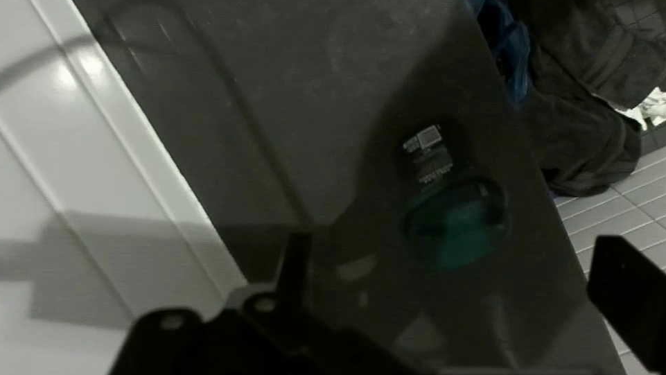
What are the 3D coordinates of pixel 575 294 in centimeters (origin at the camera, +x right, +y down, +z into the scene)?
(16.8, 7.4, 34.2)

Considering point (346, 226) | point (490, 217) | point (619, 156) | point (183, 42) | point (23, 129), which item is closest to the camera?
point (490, 217)

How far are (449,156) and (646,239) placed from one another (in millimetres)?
886

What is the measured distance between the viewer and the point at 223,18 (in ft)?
1.023

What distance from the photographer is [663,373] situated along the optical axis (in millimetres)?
84

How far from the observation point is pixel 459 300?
356 mm

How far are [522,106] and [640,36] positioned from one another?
0.921 ft

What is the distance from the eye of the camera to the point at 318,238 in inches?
13.89

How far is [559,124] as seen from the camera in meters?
1.140

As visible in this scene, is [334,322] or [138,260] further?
[334,322]

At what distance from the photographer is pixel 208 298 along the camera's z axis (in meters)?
0.317

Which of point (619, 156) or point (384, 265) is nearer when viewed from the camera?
point (384, 265)

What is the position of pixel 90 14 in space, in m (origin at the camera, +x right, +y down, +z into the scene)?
(-0.148, -0.106, 0.321)

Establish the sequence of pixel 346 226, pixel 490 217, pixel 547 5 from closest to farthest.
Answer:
1. pixel 490 217
2. pixel 346 226
3. pixel 547 5

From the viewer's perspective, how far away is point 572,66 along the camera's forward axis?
109.2 cm

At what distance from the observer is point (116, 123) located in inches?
12.29

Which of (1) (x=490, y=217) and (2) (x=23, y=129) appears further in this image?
(2) (x=23, y=129)

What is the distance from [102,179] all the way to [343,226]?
0.150 m

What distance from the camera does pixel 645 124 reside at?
116.1 cm

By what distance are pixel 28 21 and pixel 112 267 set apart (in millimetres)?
140

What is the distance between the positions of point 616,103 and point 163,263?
1126 millimetres

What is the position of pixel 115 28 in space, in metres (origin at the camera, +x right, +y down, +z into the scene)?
(-0.133, -0.098, 0.322)

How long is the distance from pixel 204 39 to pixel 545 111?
39.43 inches
